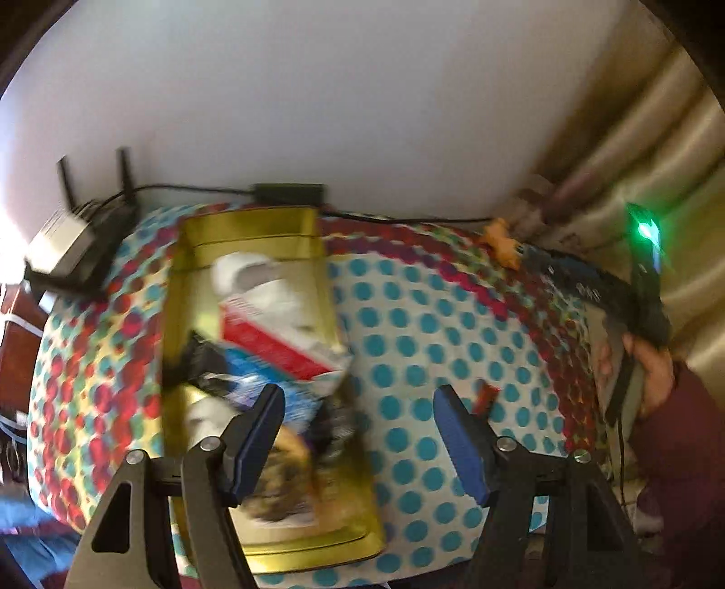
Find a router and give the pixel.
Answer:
[77,236]

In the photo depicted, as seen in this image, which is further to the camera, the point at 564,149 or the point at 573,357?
the point at 573,357

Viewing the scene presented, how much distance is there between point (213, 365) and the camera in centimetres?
20.3

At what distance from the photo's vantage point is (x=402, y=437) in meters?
0.24

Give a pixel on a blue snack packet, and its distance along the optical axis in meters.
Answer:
[254, 376], 0.196 meters

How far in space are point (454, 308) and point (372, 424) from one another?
173 mm

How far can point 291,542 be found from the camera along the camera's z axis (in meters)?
0.17

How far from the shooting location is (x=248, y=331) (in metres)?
0.19

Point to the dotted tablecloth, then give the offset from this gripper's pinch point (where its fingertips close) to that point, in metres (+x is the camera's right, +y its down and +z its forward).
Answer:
[408,335], offset (0.055, -0.010, 0.165)

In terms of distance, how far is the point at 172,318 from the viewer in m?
0.22

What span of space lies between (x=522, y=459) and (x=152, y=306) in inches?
13.27

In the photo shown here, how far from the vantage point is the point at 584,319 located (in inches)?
14.85

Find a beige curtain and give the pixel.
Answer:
[657,150]

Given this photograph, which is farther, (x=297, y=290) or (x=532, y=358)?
(x=532, y=358)

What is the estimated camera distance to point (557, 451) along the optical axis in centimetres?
25.7

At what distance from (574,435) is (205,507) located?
42.5 cm

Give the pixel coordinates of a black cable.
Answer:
[408,220]

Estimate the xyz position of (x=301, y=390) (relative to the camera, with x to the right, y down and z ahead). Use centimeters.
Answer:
(-4.1, 5.5, 19.0)

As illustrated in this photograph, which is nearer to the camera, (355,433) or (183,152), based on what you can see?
(355,433)

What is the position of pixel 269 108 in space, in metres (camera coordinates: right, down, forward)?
(-0.100, -0.230, 0.239)

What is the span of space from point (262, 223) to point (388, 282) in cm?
16.1

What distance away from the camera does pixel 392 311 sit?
12.03 inches

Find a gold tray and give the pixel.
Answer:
(254, 227)
